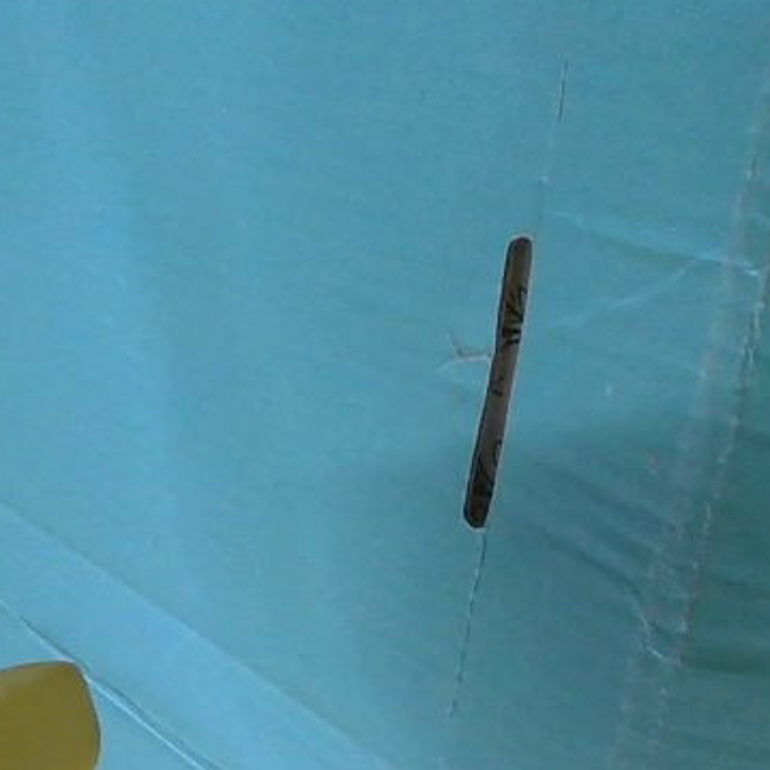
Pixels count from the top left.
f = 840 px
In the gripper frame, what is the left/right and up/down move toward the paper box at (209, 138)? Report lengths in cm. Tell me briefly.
It's 5.0 cm left and 4.8 cm up.
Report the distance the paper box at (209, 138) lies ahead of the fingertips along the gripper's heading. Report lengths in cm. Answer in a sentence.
Measured along the approach axis, the fingertips are short of the paper box at (209, 138) by 8.0 cm.
